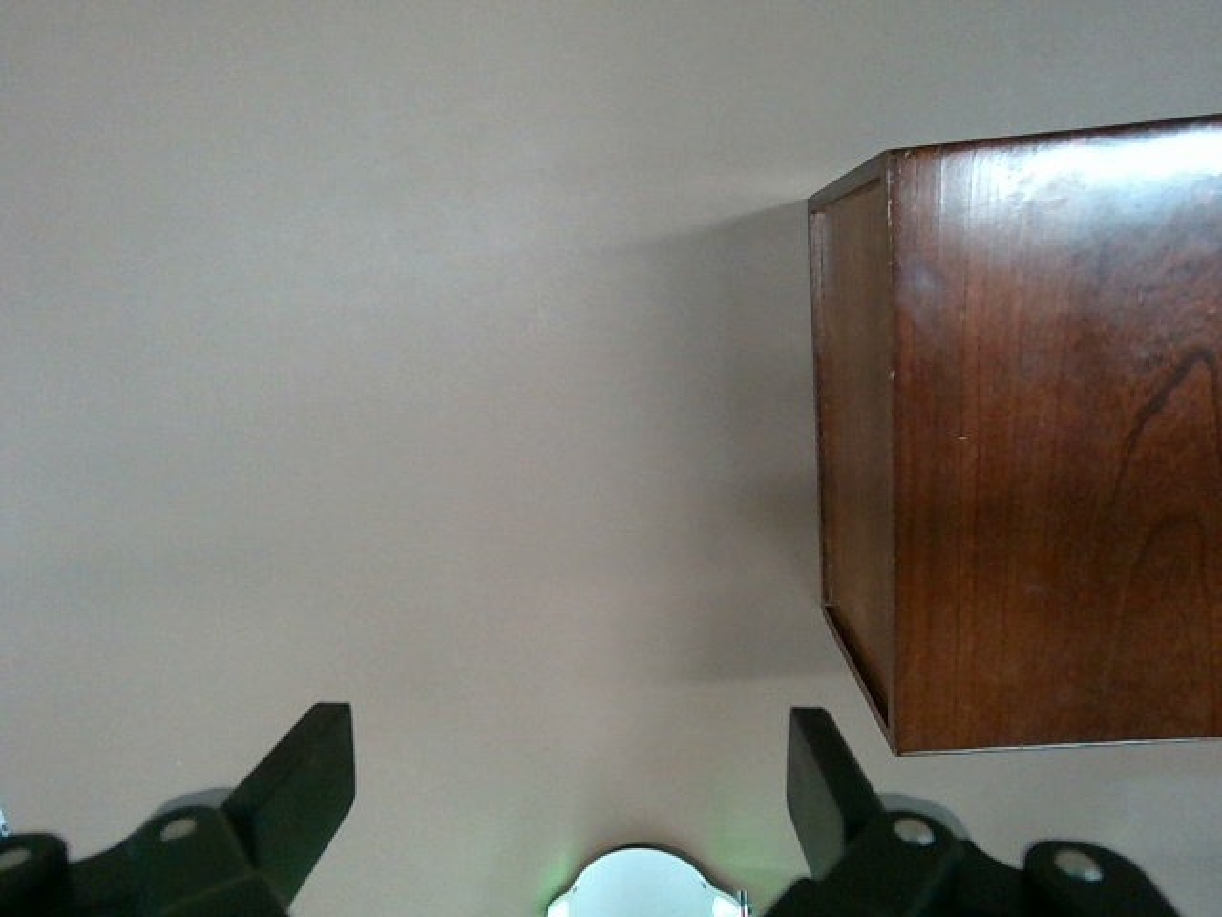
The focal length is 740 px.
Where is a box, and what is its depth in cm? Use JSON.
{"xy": [1030, 421], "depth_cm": 39.3}
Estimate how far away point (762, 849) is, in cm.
70.4
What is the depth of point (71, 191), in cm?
60.0
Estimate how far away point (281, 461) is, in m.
0.64
